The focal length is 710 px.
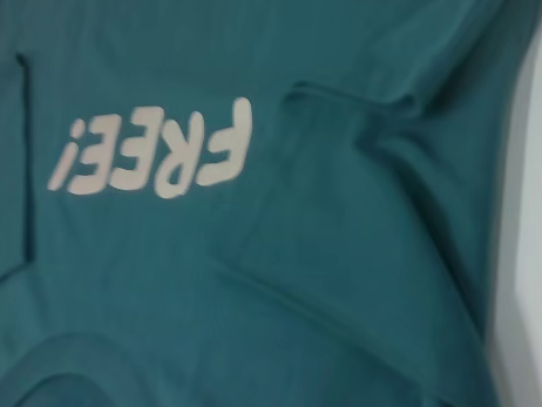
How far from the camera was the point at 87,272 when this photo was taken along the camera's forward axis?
1.387 feet

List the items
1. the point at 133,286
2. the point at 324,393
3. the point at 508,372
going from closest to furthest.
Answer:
the point at 508,372, the point at 324,393, the point at 133,286

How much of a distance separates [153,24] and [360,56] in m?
0.179

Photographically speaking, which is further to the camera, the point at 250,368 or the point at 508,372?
the point at 250,368

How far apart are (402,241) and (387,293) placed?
0.87 inches

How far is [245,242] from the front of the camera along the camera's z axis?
34.9 cm

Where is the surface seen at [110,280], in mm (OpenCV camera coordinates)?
(-91, 44, 407)

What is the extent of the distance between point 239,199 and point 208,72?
0.305 feet

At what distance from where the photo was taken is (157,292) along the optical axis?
0.379 meters

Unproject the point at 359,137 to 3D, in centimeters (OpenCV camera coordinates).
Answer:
(4.0, -3.0, 32.2)

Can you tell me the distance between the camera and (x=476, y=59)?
0.961ft

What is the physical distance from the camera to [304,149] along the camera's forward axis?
34.5 cm

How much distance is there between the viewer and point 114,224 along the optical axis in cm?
42.1

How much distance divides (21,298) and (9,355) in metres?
0.036

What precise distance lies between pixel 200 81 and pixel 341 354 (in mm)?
194

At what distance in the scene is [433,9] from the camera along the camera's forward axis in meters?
0.321

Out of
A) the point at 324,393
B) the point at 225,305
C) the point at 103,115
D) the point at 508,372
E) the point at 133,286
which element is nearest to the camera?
the point at 508,372

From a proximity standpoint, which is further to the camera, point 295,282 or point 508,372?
point 295,282

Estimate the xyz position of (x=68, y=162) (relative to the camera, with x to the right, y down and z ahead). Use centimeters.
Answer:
(-13.3, -2.7, 47.2)

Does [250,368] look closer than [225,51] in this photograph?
Yes

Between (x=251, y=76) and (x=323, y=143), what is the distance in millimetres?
74

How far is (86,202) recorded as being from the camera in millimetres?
446

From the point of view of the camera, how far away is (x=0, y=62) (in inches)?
22.77
